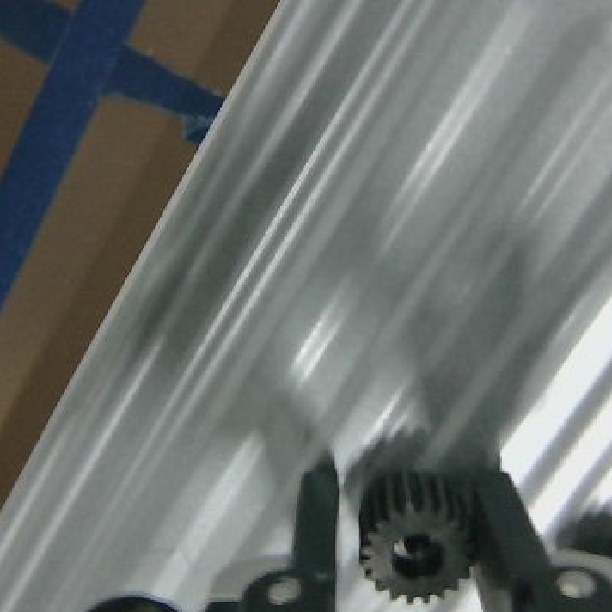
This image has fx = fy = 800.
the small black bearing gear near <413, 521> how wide 1.9 cm
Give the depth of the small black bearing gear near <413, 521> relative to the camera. 14.0 cm
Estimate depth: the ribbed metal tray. 14.1 cm
